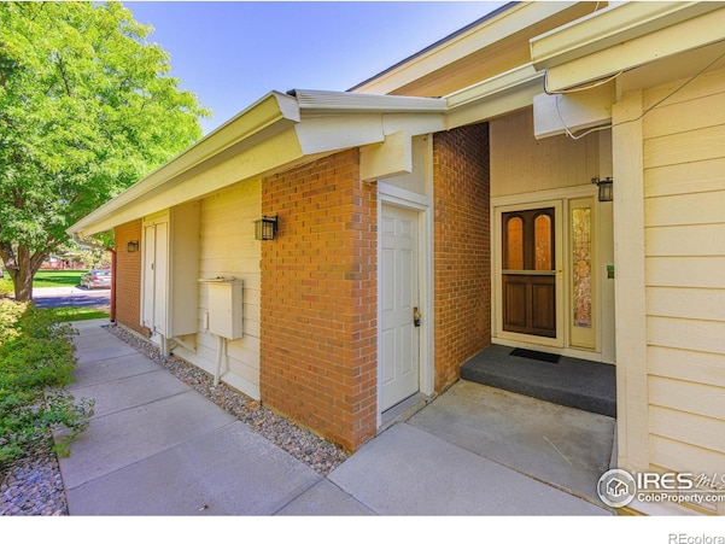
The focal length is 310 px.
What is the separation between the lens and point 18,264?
9.18 meters

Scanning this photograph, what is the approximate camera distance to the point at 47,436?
9.25ft

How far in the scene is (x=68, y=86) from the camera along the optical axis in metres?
8.09

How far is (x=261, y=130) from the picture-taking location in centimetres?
211

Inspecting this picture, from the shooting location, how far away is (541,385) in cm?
344

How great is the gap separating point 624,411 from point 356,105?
8.95 ft

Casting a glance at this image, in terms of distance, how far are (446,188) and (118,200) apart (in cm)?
530

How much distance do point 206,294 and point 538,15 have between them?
5542 mm

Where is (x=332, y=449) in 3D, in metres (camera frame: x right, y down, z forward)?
(-0.26, 1.51, 2.65)

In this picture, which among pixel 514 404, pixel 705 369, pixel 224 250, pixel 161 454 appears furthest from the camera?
pixel 224 250

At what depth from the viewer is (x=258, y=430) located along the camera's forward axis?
9.82 feet

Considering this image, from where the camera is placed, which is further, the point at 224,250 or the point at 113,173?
the point at 113,173

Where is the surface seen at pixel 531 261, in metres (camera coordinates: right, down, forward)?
(2.47, -0.16, 4.61)

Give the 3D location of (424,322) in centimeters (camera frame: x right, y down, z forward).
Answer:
(69, 57, 352)

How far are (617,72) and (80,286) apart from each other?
3210 cm

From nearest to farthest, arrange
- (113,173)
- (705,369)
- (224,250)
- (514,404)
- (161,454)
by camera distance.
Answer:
(705,369), (161,454), (514,404), (224,250), (113,173)

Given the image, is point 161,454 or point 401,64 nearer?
point 161,454

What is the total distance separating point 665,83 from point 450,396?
124 inches

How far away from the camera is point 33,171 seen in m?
7.06

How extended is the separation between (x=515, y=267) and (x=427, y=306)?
206 centimetres

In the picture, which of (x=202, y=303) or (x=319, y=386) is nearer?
(x=319, y=386)

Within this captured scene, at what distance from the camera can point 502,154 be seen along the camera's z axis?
4811 mm

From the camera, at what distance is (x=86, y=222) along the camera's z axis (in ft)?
23.1
